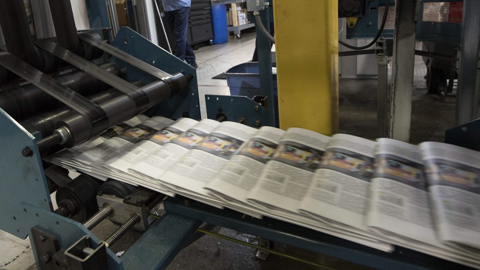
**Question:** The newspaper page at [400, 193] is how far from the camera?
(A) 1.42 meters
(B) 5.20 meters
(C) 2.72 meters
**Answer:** A

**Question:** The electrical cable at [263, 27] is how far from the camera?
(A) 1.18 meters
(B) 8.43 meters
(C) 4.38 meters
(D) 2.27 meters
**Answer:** D

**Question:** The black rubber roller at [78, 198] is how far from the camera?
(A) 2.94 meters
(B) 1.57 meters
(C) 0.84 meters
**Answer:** B

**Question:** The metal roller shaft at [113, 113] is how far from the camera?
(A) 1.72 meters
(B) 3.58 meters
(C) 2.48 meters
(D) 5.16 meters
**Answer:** A

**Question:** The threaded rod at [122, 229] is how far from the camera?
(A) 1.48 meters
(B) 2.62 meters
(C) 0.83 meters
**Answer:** A

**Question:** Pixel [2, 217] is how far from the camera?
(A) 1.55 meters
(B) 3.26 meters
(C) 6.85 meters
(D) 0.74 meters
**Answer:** A

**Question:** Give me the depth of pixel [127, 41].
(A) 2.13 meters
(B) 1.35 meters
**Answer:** A

